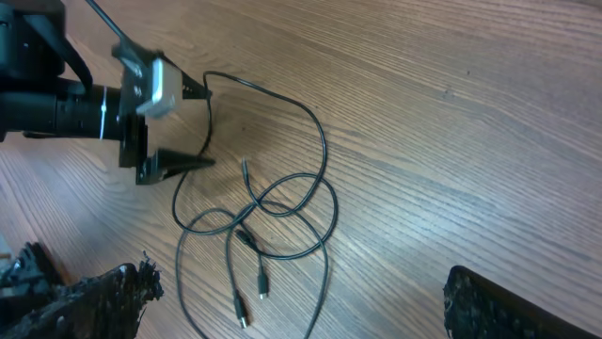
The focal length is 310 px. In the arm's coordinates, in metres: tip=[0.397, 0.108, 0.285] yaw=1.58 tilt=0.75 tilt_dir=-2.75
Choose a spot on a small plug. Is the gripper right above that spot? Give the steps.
Small plug: at (239, 305)
Where the gripper would land: (381, 256)
Gap right in the picture ≈ -0.189 m
Gap up in the picture ≈ -0.066 m
Picture right, in the arm's axes = (cos(yaw), sin(yaw)) = (cos(1.58), sin(1.58)) = (-0.009, 1.000)
Picture up, in the arm's axes = (-sin(yaw), cos(yaw)) = (-1.000, -0.009)
Move = gap right × picture right + gap up × picture up = -0.189 × (-0.009, 1.000) + (-0.066) × (-1.000, -0.009) = (0.068, -0.188) m
Goal = tip + move = (0.397, 0.108) + (0.068, -0.188) = (0.465, -0.080) m
Distance to move = √(0.068² + (-0.188)²) = 0.200 m
Lined up (within 0.02 m)? 0.200 ≥ 0.02, so no
